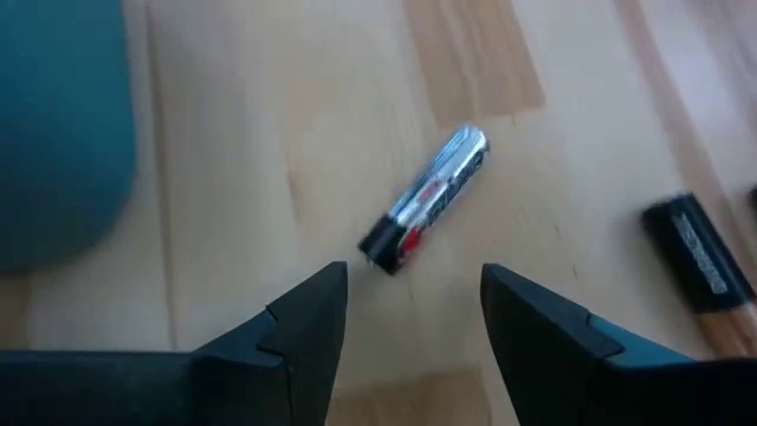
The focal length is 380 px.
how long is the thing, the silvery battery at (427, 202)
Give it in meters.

0.052 m

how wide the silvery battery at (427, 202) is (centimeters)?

1.3 cm

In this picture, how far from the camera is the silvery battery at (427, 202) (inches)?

4.5 in

